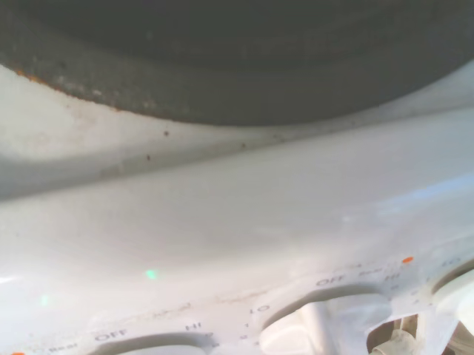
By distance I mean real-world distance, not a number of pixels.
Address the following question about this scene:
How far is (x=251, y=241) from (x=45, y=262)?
1.93 inches

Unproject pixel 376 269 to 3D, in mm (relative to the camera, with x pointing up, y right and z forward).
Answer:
(-29, 43, 145)

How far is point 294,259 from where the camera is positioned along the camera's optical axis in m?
0.122

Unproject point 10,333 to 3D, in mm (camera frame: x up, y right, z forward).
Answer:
(-40, -60, 115)

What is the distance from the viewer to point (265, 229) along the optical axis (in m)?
0.113

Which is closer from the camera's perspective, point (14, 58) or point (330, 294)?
point (14, 58)

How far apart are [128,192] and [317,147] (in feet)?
0.162

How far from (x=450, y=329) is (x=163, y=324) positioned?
0.596ft

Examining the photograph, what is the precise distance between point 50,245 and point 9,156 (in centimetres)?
3.0

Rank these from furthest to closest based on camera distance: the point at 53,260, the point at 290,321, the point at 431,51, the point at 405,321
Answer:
the point at 405,321 → the point at 290,321 → the point at 431,51 → the point at 53,260

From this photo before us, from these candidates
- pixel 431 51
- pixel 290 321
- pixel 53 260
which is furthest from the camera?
pixel 290 321

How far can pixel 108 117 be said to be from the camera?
0.121 meters

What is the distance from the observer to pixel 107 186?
108mm

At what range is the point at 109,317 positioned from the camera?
0.398 ft

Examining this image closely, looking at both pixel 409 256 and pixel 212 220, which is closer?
pixel 212 220

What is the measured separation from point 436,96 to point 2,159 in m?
0.121

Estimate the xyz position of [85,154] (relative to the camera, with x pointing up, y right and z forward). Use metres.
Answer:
(0.007, -0.043, 0.120)

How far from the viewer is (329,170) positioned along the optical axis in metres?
0.115

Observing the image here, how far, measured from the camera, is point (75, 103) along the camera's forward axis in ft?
0.396

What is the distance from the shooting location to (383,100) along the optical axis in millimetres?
123

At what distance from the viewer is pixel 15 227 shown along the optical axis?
104mm
